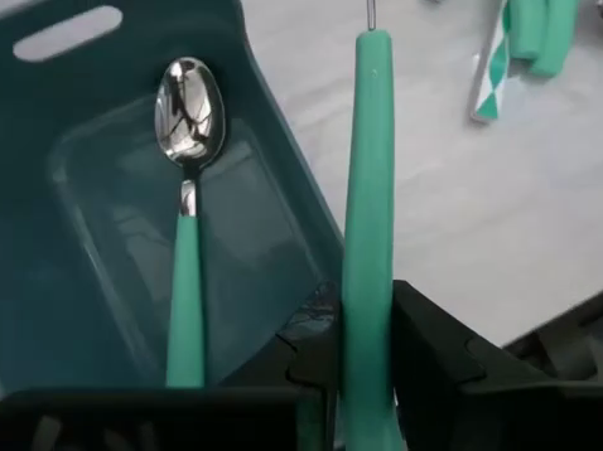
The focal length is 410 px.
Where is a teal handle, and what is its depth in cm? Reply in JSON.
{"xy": [526, 28], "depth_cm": 23.5}
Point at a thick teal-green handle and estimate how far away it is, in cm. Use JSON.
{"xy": [187, 344], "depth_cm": 21.8}
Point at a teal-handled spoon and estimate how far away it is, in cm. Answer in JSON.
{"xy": [191, 111], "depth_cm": 21.5}
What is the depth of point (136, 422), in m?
0.036
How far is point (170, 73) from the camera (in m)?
0.214
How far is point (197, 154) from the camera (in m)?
0.223
